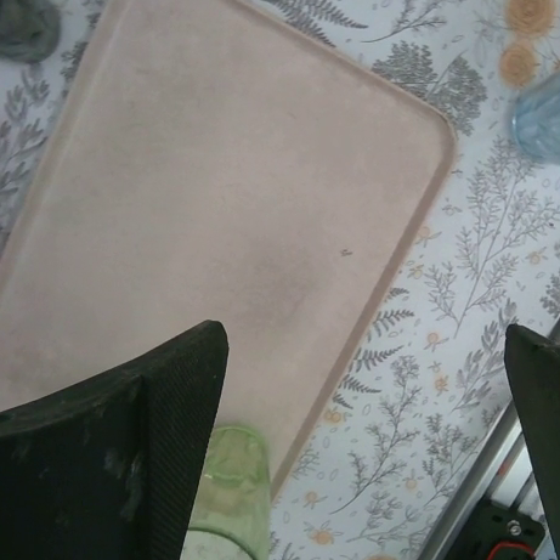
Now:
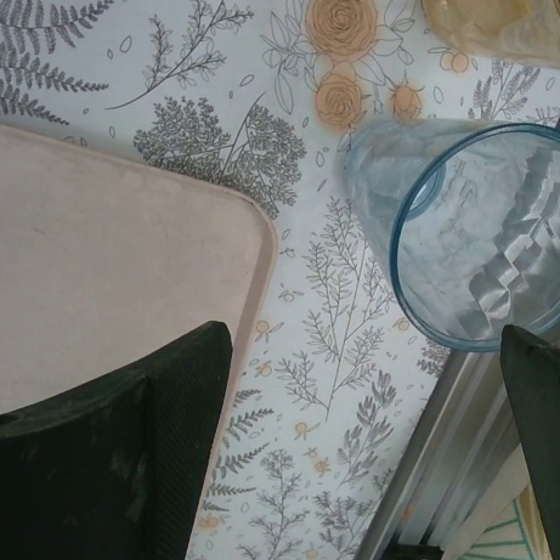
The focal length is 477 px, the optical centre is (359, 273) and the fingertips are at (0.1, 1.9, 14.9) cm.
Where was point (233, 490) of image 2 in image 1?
[362, 387]
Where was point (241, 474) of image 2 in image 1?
[372, 372]
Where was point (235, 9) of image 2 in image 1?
out of view
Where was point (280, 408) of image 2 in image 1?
[419, 313]
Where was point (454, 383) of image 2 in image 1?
out of view
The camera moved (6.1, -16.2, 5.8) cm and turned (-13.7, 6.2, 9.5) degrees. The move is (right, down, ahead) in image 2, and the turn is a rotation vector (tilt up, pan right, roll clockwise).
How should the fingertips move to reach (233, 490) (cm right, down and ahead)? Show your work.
Same point in image 1: (362, 387)
Lens distortion: small
Corrected for the turn = (362, 387) rotated by (13.7, -6.2, -9.5) degrees = (320, 274)
Parallax in y = 274 - 490 = -216 px
Pixels from centre = 274 - 273 = 1 px
Depth = (focal length × move down - pixels from centre × move ahead) / parallax = (477 × (-16.2) - 1 × 5.8) / (-216) = (-7727.4 - 5.8) / (-216) = -7733.2 / (-216) = 35.8 cm
Right of the camera = (x - centre x) × depth / focal length = (233 - 359) × 35.8 / 477 = -9.5 cm
Down from the camera = (y - centre y) × depth / focal length = (490 - 273) × 35.8 / 477 = 16.3 cm
From the fingertips = (right, down, depth) - fingertips = (-9.5, 16.3, 35.8) - (0.1, 1.9, 14.9) = (-9.6, 14.4, 20.9) cm
Between the fingers? no
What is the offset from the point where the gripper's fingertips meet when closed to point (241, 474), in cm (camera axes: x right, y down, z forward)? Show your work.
Same point in image 1: (372, 372)
Lens distortion: small
Corrected for the turn = (372, 372) rotated by (13.7, -6.2, -9.5) degrees = (327, 258)
Parallax in y = 258 - 474 = -216 px
Pixels from centre = 258 - 273 = -15 px
Depth = (focal length × move down - pixels from centre × move ahead) / parallax = (477 × (-16.2) - (-15) × 5.8) / (-216) = (-7727.4 - (-87)) / (-216) = -7640.4 / (-216) = 35.4 cm
Right of the camera ≈ -8.9 cm
Down from the camera ≈ 15.0 cm
From the fingertips = (right, down, depth) - fingertips = (-8.9, 15.0, 35.4) - (0.1, 1.9, 14.9) = (-9.0, 13.1, 20.5) cm
Between the fingers? no
